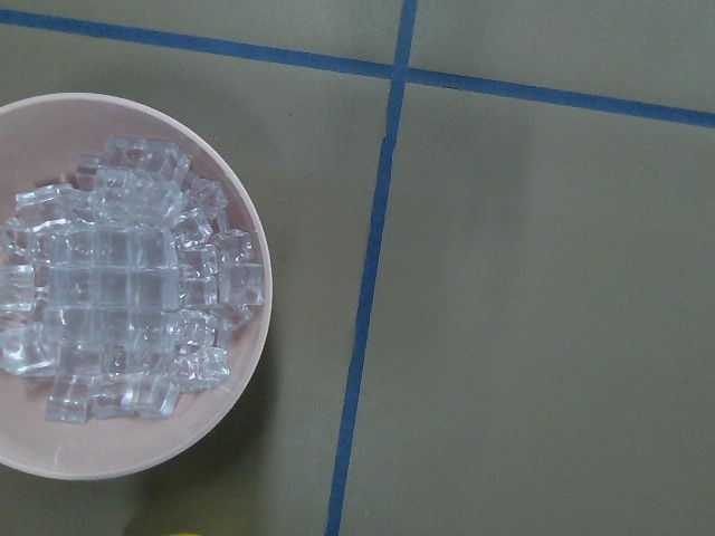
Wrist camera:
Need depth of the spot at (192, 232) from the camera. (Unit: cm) 30.8 cm
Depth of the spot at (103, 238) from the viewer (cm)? 30.0 cm
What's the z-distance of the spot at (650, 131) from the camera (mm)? 364 mm
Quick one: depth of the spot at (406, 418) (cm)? 37.0 cm
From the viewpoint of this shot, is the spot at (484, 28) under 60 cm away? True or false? true
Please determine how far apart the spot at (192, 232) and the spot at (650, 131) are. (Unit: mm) 319 mm
